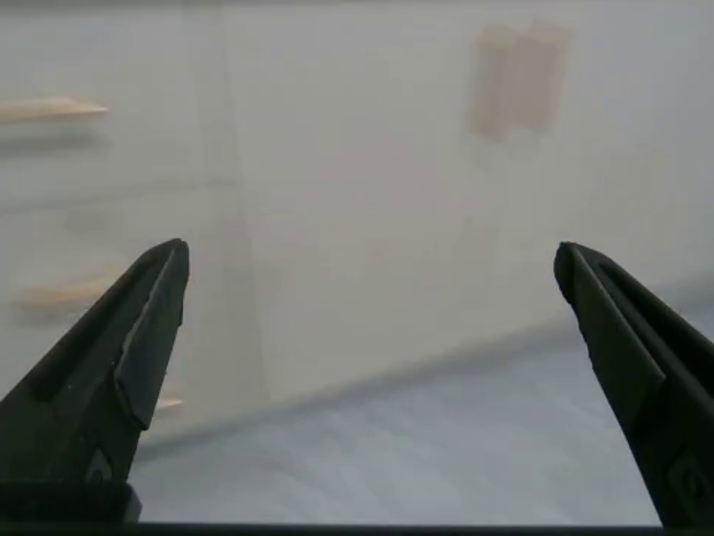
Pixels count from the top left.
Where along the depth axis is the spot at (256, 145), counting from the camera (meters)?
0.626
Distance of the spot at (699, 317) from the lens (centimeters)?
117.3
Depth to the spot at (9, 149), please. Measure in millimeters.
510
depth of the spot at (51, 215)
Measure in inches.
22.3
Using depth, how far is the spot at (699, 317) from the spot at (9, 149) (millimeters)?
1390
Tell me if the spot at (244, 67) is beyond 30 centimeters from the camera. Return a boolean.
true
